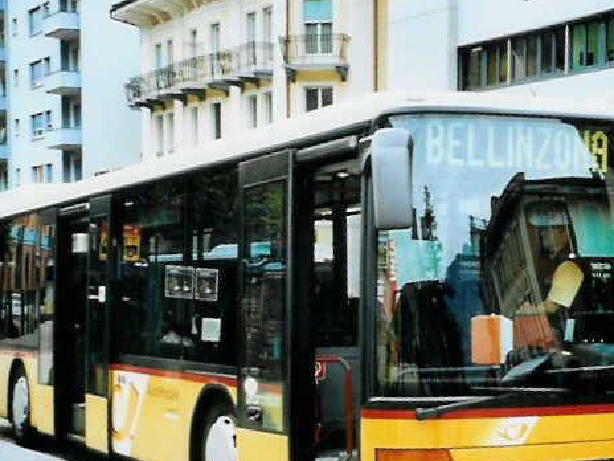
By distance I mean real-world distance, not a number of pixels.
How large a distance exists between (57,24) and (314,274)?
56.5 m

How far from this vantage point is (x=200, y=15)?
5027 centimetres

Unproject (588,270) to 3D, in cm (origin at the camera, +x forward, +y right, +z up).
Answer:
(723, 162, -23)

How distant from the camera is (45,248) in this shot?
1380 centimetres

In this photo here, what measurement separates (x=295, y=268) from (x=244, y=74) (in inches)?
1511

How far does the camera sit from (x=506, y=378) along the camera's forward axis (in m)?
7.06

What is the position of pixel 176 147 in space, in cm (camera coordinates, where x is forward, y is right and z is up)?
(5183, -530, 336)

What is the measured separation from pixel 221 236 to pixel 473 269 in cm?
287

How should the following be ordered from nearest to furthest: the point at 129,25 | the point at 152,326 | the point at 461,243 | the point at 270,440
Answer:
1. the point at 461,243
2. the point at 270,440
3. the point at 152,326
4. the point at 129,25

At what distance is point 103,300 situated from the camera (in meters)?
11.9

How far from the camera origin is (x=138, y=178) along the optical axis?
11263mm

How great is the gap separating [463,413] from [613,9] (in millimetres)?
24772

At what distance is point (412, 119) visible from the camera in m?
7.22

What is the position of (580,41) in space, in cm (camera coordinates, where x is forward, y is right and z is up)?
(3120, 674, 465)

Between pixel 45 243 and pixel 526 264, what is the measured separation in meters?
7.83

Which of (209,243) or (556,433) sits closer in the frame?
(556,433)

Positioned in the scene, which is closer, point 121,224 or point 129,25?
point 121,224

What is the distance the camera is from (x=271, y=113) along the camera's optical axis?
46077 mm

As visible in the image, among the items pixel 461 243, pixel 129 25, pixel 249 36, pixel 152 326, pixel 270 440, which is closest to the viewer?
pixel 461 243

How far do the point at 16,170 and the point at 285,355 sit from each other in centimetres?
6313

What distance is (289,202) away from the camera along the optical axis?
8.36 m

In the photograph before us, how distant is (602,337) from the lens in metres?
7.32
